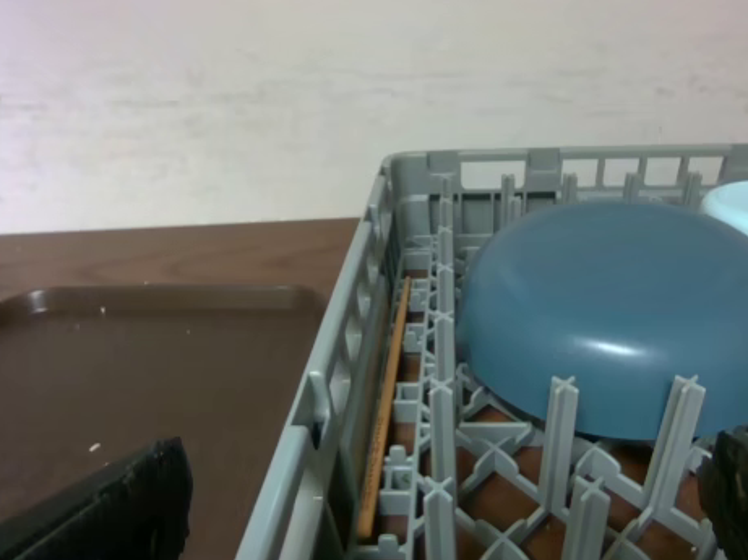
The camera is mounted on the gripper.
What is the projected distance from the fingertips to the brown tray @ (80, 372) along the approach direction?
248 millimetres
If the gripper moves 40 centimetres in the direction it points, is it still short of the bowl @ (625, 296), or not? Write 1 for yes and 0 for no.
0
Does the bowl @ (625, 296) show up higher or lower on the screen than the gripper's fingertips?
higher
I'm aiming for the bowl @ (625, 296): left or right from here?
right
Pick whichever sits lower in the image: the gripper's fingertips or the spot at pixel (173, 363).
the gripper's fingertips
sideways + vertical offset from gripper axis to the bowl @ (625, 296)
95 millimetres to the right and 45 millimetres down
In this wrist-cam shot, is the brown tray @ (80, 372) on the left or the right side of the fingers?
left
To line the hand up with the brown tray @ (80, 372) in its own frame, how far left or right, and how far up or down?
264 millimetres to the left and 145 millimetres down
